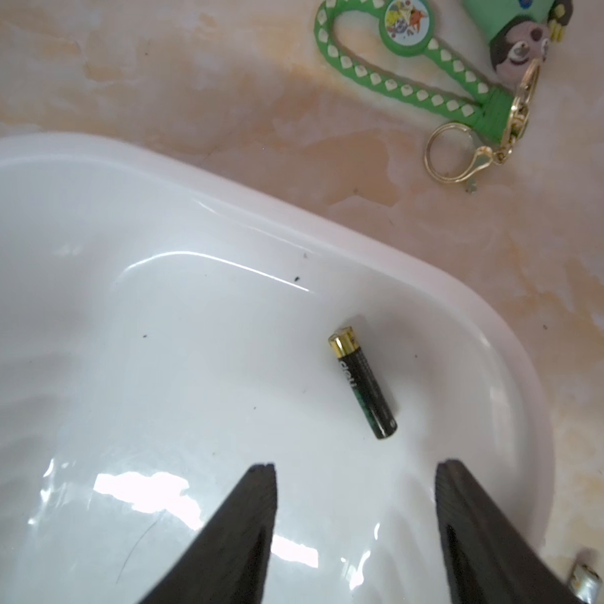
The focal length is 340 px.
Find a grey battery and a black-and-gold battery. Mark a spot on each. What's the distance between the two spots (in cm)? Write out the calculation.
Grey battery: at (585, 582), depth ≈ 14.8 cm
Black-and-gold battery: at (344, 343), depth ≈ 13.5 cm
Gap across the image ≈ 14.5 cm
Depth gap = 14.8 − 13.5 = 1.3 cm
Straight-line distance = √(gap across the image² + depth gap²) = √(14.5² + 1.3²) = 14.6 cm
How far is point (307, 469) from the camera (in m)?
0.142
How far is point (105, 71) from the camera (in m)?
0.134
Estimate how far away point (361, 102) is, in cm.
14.2
